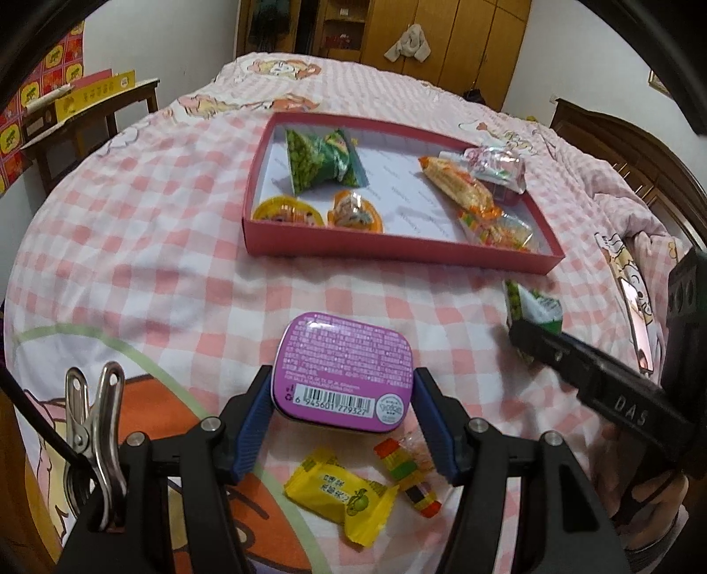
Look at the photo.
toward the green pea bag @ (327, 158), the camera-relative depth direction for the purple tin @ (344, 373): farther
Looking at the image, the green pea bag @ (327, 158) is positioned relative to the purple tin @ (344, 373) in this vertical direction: up.
